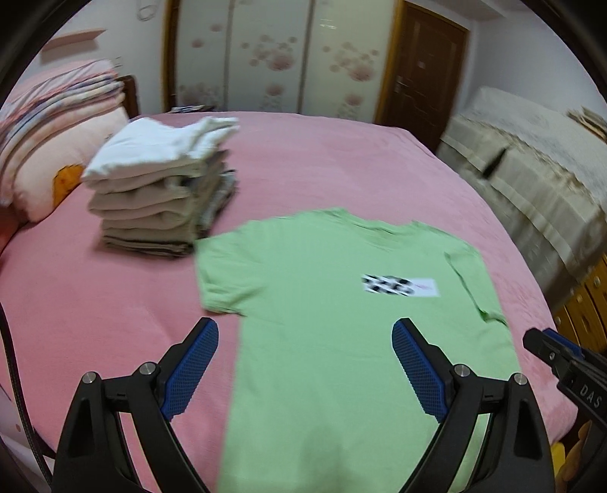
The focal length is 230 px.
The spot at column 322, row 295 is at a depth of 0.335 meters.
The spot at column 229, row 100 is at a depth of 1.786 meters.
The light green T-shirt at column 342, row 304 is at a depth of 0.328 meters.
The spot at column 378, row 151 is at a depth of 0.880 meters.
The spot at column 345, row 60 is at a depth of 1.507 meters.
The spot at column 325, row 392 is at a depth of 0.234 meters.
